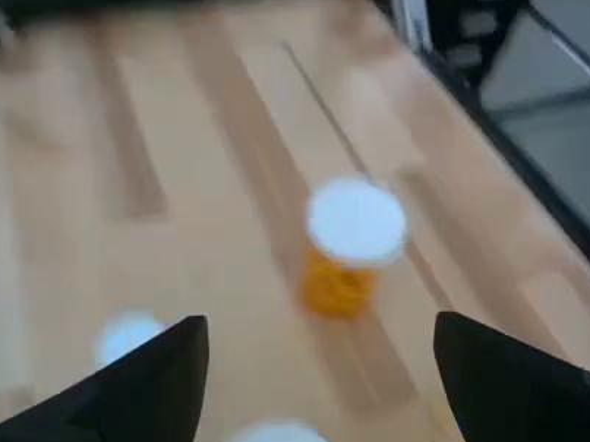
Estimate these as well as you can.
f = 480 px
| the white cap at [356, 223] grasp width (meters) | 0.045 |
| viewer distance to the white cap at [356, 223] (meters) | 0.213 |
